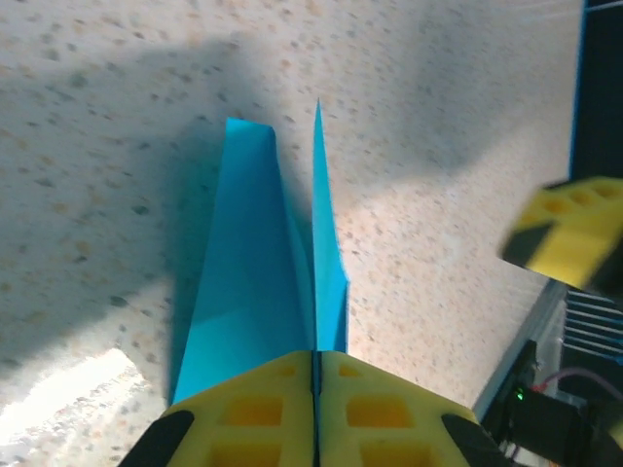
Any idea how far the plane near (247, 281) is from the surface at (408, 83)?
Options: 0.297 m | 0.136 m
0.136 m

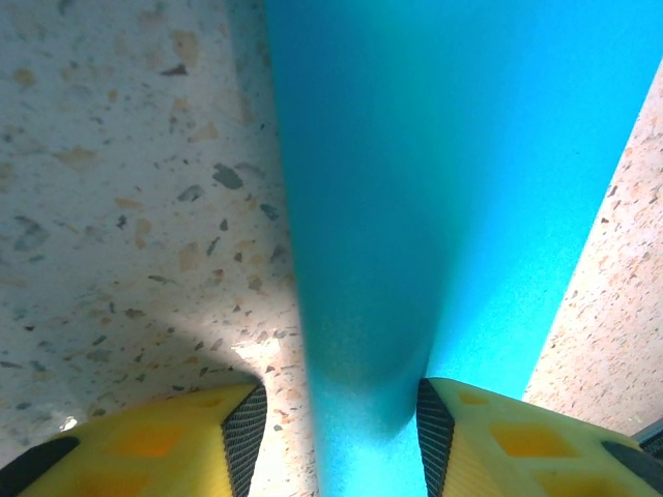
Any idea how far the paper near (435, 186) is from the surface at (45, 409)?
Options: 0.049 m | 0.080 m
0.080 m

